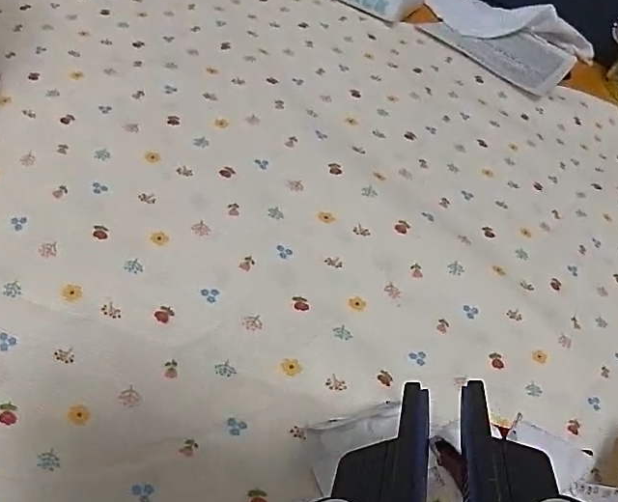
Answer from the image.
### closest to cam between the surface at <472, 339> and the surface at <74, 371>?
The surface at <74, 371>

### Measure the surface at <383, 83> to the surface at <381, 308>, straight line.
About 19.0 centimeters

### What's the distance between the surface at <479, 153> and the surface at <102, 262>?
About 24.0 centimeters

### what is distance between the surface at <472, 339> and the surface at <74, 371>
About 16.5 centimeters

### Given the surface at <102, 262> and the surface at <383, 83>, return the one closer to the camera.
The surface at <102, 262>

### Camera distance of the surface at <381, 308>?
About 25.3 centimeters

